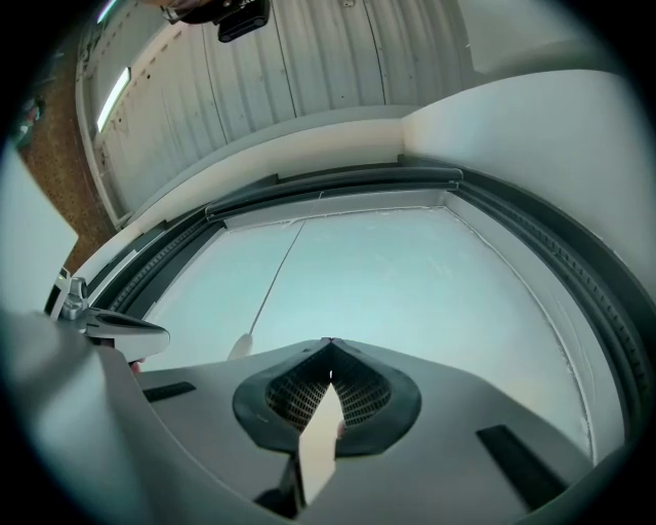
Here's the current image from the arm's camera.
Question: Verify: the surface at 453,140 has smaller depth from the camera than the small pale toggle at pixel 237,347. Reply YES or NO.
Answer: NO

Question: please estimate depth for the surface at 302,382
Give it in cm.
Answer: approx. 7.2 cm

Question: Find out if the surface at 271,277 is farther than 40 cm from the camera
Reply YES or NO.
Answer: NO

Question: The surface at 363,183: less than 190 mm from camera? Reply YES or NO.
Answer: NO

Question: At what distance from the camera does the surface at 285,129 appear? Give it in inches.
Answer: approx. 35.4 in

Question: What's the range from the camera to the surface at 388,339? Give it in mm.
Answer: approx. 152 mm

